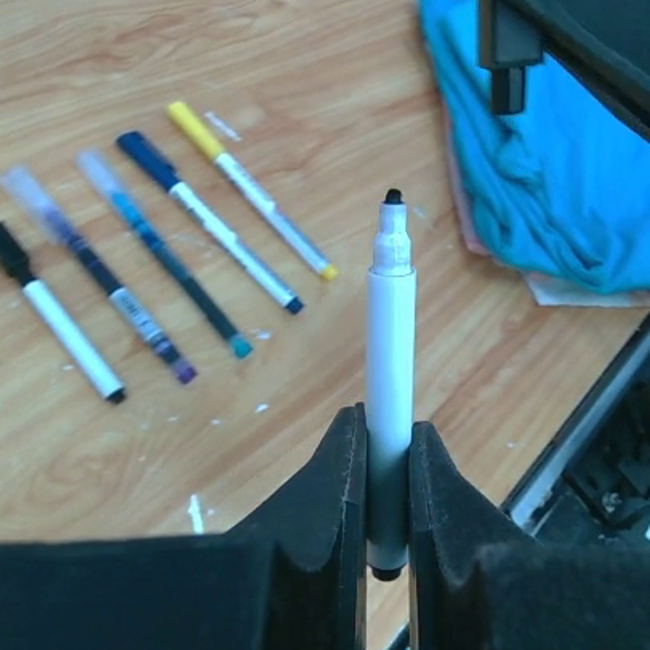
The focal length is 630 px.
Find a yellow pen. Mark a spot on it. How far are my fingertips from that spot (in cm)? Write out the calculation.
Where the fingertips would meet: pixel (391, 431), depth ≈ 14.9 cm
Yellow pen: pixel (180, 111), depth ≈ 37.3 cm
Ahead = object depth − fingertip depth = 37.3 − 14.9 = 22.4 cm
Right of the fingertips ≈ -12.8 cm
Down from the fingertips ≈ -16.4 cm
Distance = √(ahead² + right² + down²) = √(22.4² + (-12.8)² + (-16.4)²) = 30.6 cm
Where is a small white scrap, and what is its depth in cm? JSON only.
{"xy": [194, 500], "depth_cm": 30.3}
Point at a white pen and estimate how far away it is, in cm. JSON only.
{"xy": [393, 274], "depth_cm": 11.0}
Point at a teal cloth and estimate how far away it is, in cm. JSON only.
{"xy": [570, 194], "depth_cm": 49.9}
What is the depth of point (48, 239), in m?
0.317
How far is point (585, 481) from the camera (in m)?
0.414
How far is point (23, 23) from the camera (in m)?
0.358
